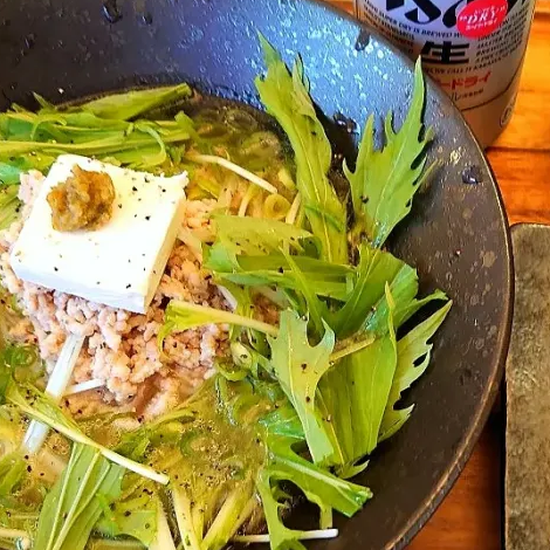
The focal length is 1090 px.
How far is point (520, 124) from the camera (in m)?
0.421
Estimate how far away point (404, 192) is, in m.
0.333
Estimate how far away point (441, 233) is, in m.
0.332
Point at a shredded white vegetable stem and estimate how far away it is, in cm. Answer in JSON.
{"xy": [54, 390], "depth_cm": 33.8}
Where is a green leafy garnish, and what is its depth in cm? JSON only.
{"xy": [306, 151], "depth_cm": 35.8}
